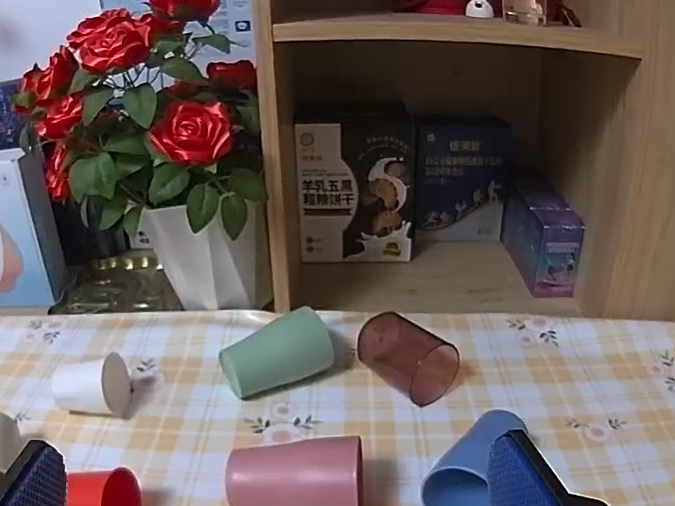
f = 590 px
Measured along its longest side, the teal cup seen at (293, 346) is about 11.3 cm.
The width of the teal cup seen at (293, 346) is 6.3 cm.
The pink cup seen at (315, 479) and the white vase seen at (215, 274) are 33.9 cm apart.
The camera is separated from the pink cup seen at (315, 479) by 42.2 cm.
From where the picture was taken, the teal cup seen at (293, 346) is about 58.3 cm away.
